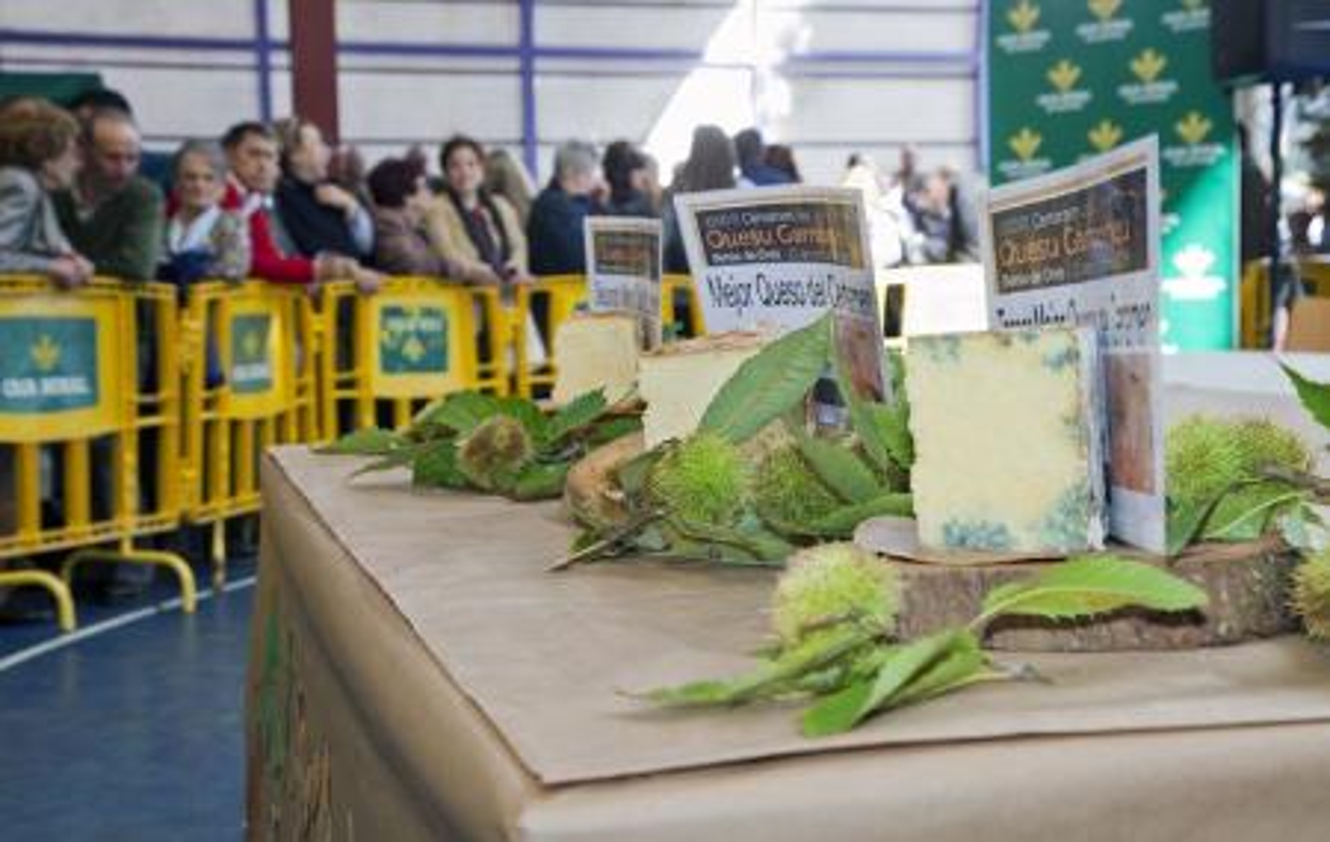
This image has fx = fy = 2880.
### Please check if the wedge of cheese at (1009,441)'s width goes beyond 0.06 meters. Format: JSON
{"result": true}

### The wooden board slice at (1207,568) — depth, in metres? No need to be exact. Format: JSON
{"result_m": 1.6}

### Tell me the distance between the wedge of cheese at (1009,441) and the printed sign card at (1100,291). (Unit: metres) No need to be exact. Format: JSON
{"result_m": 0.1}

